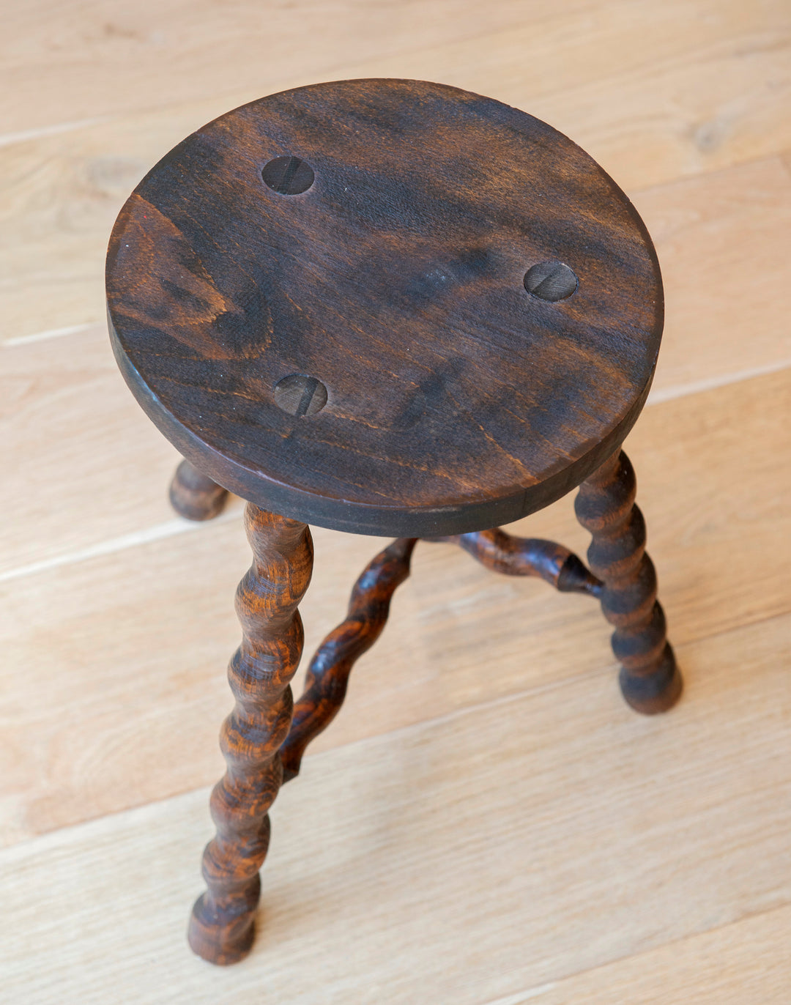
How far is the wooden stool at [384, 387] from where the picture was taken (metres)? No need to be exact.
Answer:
1.0 metres
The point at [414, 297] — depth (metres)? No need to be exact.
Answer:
1.0 metres
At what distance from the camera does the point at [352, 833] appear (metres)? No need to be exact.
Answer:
1.3 metres
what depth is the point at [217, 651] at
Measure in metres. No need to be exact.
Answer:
1.4 metres
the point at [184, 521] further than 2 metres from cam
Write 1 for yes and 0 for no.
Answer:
0
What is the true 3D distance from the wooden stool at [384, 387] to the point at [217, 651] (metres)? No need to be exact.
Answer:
0.5 metres
